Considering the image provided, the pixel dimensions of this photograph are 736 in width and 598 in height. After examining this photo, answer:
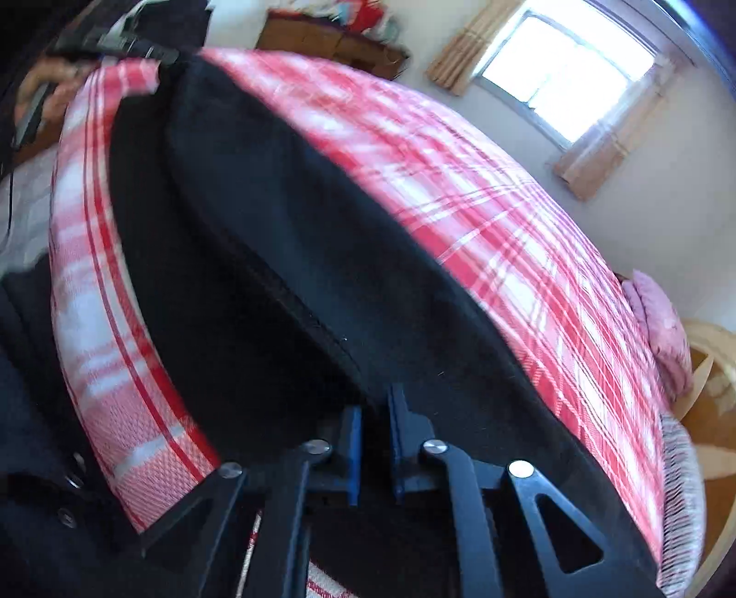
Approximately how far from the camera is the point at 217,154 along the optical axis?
0.166 metres

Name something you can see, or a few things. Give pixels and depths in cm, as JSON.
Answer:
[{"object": "pants", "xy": [275, 229], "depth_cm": 15.1}]

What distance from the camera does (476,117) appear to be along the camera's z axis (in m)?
1.737

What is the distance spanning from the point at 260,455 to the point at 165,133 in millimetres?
256

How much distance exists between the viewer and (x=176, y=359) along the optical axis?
106 millimetres

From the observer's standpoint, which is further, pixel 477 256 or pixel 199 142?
pixel 477 256

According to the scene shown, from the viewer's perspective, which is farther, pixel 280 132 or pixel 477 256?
pixel 477 256

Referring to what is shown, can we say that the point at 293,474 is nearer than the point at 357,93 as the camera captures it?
Yes

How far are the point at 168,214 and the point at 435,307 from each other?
0.177m

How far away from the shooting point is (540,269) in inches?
14.07

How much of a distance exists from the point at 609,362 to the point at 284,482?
0.511 metres

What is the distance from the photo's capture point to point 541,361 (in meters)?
0.224

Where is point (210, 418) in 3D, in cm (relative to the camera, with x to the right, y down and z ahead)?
(-6.8, 4.4, 10.1)

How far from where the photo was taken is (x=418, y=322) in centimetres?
16.2

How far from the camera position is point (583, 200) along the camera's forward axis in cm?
148.3

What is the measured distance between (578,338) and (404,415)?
13.77 inches

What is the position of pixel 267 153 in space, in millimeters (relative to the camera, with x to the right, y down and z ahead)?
(-82, -130, 187)

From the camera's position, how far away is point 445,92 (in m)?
1.757
